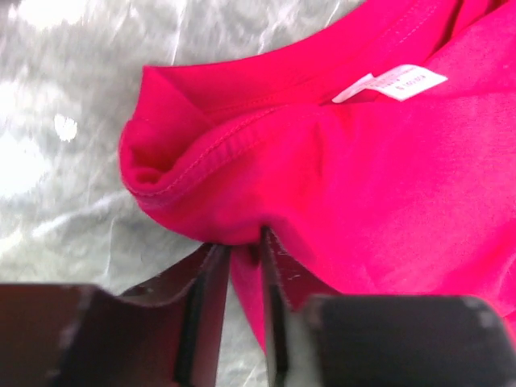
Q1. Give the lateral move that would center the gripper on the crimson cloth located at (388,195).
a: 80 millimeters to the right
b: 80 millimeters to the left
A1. a: 80 millimeters to the right

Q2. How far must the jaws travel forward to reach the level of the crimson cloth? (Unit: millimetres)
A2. 33 millimeters.

